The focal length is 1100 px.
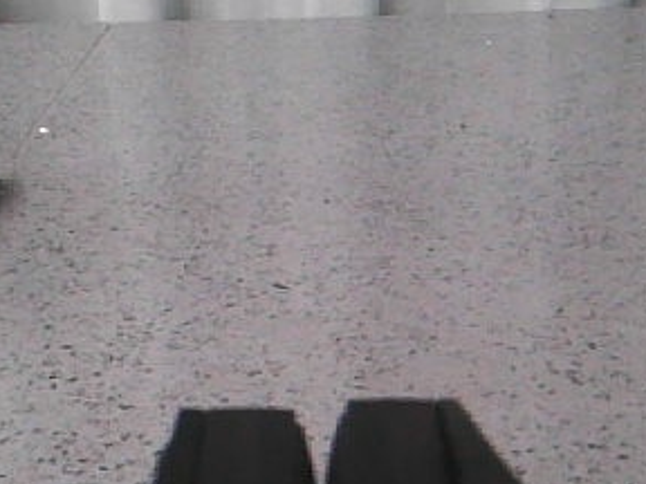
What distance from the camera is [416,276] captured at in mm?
366

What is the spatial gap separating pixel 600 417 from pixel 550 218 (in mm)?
125

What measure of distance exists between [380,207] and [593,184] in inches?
3.33

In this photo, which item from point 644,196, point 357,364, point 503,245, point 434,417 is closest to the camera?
point 434,417

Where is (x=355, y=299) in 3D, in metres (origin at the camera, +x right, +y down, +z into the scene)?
(0.010, 0.018, 0.354)

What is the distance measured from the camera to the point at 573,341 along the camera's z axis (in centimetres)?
32.7

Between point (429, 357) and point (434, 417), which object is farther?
point (429, 357)

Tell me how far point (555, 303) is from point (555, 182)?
0.099 m

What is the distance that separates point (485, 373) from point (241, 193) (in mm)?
155

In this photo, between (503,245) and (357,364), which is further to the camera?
(503,245)

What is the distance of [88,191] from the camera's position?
1.446ft

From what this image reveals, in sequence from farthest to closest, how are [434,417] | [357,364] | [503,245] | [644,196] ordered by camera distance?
[644,196], [503,245], [357,364], [434,417]

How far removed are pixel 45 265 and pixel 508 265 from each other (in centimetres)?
15.8

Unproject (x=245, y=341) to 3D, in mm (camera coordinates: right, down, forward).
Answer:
(-23, 30, 331)

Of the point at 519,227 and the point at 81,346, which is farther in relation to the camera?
the point at 519,227

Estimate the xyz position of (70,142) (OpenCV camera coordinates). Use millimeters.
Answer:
(-114, -45, 493)

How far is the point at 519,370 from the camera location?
31.4cm

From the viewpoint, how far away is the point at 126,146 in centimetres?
48.5

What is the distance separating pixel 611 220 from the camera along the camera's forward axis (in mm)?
402

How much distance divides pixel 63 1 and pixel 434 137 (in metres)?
0.343

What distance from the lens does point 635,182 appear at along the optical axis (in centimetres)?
43.3

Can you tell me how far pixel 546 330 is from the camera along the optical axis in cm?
33.3

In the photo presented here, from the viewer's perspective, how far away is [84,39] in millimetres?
654
